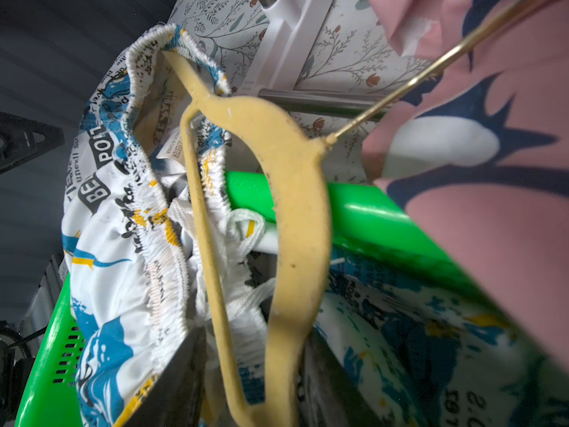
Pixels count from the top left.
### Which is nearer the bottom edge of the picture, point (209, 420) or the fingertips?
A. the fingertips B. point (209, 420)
B.

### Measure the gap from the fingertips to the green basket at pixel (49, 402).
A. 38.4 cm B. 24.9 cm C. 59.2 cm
B.

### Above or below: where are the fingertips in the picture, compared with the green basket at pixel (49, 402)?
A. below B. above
B.

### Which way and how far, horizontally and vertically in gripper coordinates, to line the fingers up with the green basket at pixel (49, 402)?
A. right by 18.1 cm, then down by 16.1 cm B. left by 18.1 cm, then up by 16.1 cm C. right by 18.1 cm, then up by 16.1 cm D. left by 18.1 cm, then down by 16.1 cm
D.

